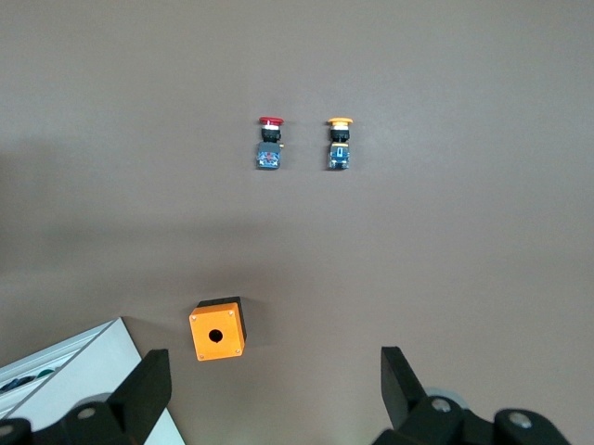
camera-to-point at (444,69) distance:
56.1 cm.
camera depth of the point at (456,261):
61.2 cm.
viewer distance to the point at (463,121):
57.4 cm.
depth at the point at (257,47):
55.5 cm.
